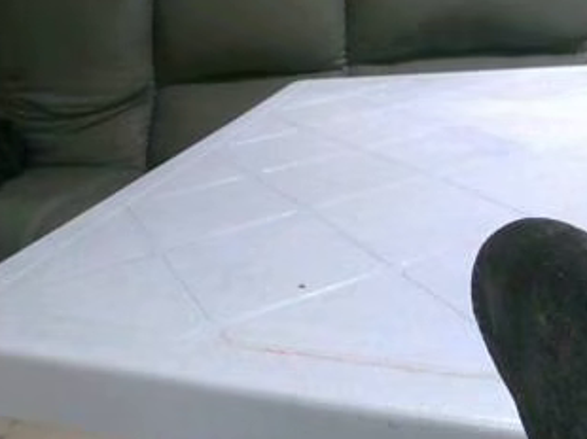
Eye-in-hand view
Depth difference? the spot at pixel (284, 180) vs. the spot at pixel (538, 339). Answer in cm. Estimated 50.8 centimeters.
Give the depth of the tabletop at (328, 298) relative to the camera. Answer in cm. About 38.7 centimeters.
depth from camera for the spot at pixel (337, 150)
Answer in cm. Around 68.0 centimeters.
